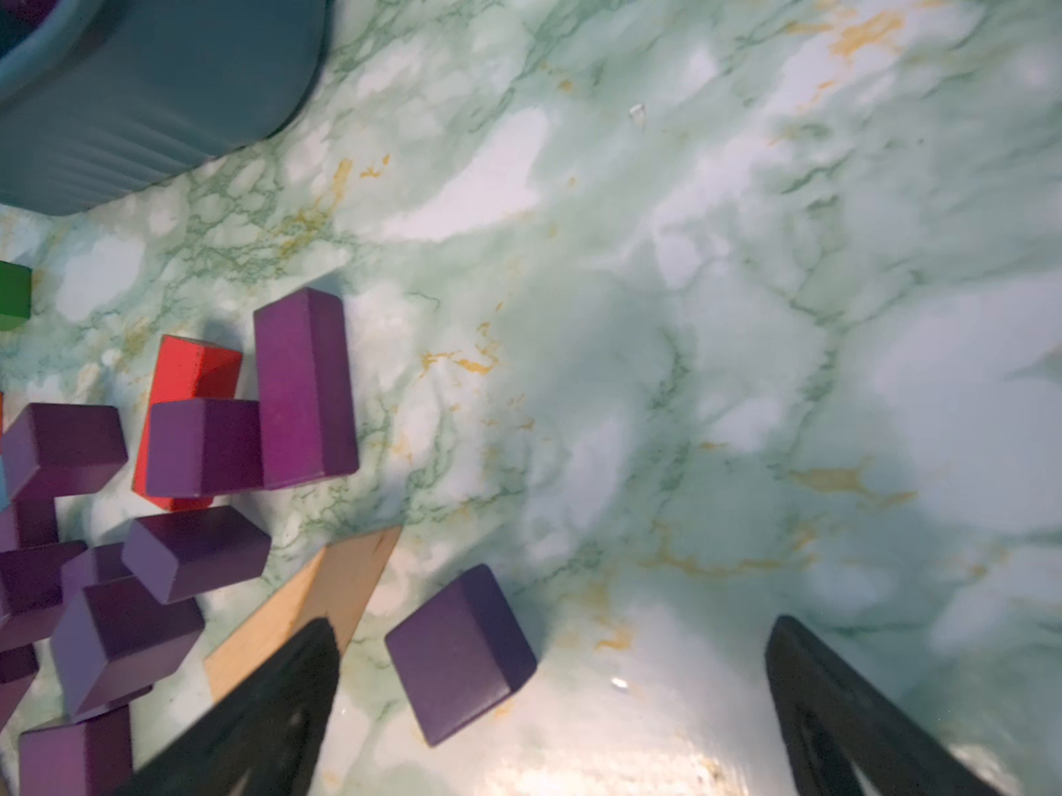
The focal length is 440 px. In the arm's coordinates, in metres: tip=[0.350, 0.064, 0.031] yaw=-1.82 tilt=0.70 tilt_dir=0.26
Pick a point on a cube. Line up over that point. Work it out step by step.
Cube: at (461, 652)
Spot straight below the gripper: (576, 608)
Offset right in the picture ≈ -0.026 m
Offset up in the picture ≈ -0.009 m
Picture right, in the arm's axes = (cos(yaw), sin(yaw)) = (cos(-1.82), sin(-1.82)) = (-0.247, -0.969)
Picture up, in the arm's axes = (-sin(yaw), cos(yaw)) = (0.969, -0.247)
Move = offset right · picture right + offset up · picture up = -0.026 · (-0.247, -0.969) + (-0.009) · (0.969, -0.247) = (-0.002, 0.027) m
New position = tip + move = (0.350, 0.064) + (-0.002, 0.027) = (0.348, 0.091) m
Distance to move = √((-0.002)² + 0.027²) = 0.027 m
Lined up before moving (within 0.02 m)? 0.027 ≥ 0.02, so no
